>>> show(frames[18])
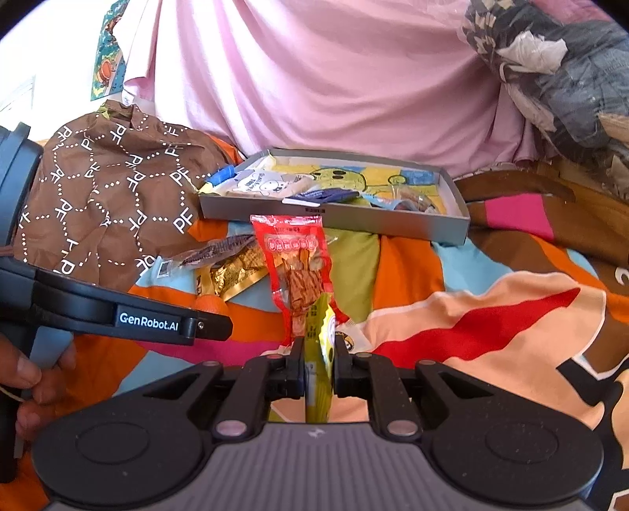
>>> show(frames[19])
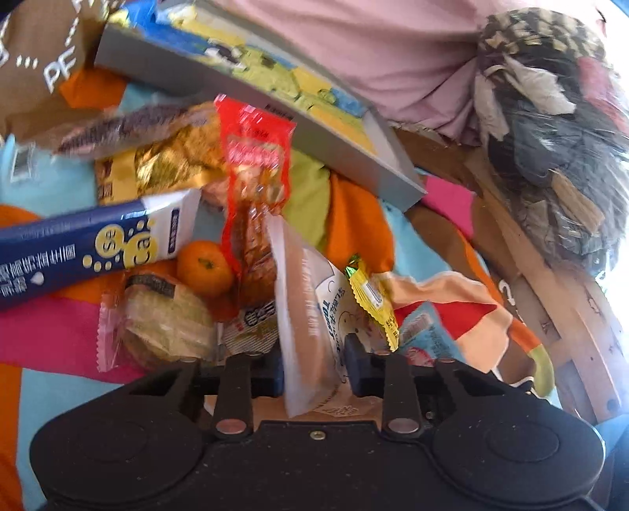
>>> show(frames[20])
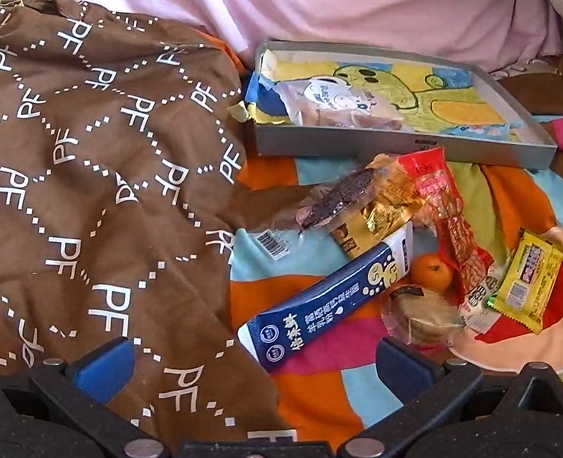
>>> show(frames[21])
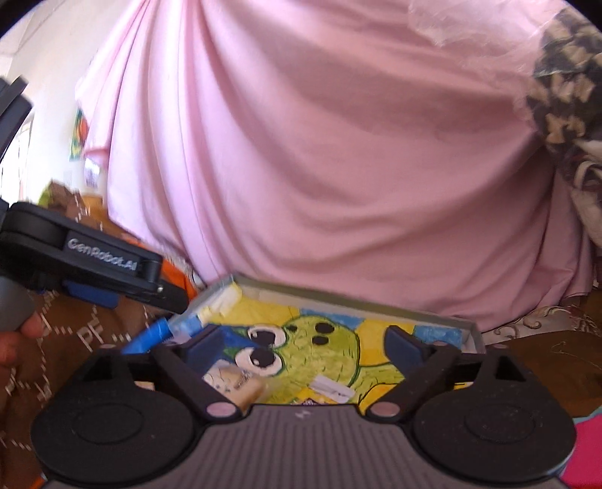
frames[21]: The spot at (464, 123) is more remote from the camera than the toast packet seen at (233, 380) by 0.092 m.
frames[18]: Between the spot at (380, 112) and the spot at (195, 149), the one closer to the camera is the spot at (195, 149).
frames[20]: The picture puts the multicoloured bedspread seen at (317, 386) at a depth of 0.226 m.
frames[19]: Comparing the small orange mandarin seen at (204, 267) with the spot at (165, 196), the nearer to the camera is the spot at (165, 196).
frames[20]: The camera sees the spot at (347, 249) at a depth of 0.298 m.
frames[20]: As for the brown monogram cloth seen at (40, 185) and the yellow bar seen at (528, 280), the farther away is the yellow bar.
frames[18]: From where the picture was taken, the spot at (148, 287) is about 0.291 m away.
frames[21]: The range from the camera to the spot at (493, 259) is 0.326 m.
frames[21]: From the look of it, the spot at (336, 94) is 0.349 m from the camera.
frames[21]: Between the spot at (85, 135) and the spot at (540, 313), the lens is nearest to the spot at (540, 313).
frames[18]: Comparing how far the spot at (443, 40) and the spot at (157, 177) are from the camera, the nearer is the spot at (157, 177).
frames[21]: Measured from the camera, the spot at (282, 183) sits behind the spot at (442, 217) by 0.055 m.
